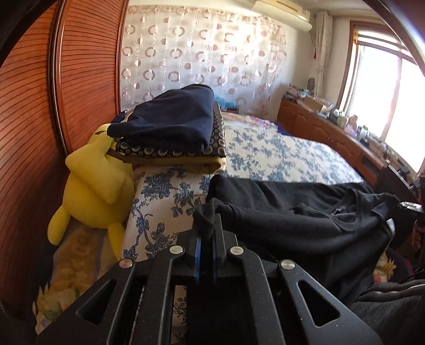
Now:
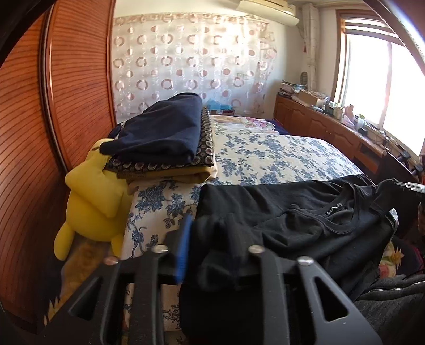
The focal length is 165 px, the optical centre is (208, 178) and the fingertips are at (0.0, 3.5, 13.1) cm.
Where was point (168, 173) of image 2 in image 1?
[178, 160]
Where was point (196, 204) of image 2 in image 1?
[205, 194]
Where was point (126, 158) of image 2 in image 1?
[135, 142]
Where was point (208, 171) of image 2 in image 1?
[219, 163]
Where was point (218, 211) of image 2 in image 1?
[231, 201]
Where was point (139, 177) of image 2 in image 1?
[146, 163]
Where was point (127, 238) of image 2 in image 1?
[131, 225]
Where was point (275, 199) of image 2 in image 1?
[282, 196]
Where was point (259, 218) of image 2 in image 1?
[269, 211]
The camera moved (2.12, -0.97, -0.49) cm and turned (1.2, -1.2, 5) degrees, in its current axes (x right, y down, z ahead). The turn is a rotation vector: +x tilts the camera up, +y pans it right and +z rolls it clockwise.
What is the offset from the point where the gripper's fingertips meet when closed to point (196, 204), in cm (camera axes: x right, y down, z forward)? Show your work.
Match in image 1: (205, 194)
Lens distortion: small
Without the rotation = (205, 194) rotated by (-1.2, 1.2, -5) degrees = (210, 198)
Disparity in x = 210 - 196 = 14 px
Pixels from centre = 210 - 208 = 2 px
Depth = (focal length * move right - pixels from centre * move ahead) / disparity = (165 * 2.12 - 2 * (-0.49)) / 14 = (349.8 - (-0.98)) / 14 = 350.78 / 14 = 25.1 cm
Right of the camera = (x - centre x) * depth / focal length = (196 - 208) * 25.1 / 165 = -1.8 cm
Down from the camera = (y - centre y) * depth / focal length = (204 - 178) * 25.1 / 165 = 4.0 cm
From the fingertips = (right, down, depth) - fingertips = (-1.8, 4.0, 25.1) - (0.0, 3.5, 13.1) = (-1.8, 0.5, 12.0) cm
Would the fingertips close on that exact spot? no
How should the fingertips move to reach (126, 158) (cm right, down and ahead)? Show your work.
Match in image 1: (135, 142)
Lens distortion: too large to triangulate
Depth by eye ≈ 24.7 cm
Right of the camera ≈ -13.6 cm
Down from the camera ≈ -3.3 cm
From the fingertips = (right, down, depth) - fingertips = (-13.6, -3.3, 24.7) - (0.0, 3.5, 13.1) = (-13.6, -6.8, 11.6) cm
Would the fingertips close on that exact spot? no
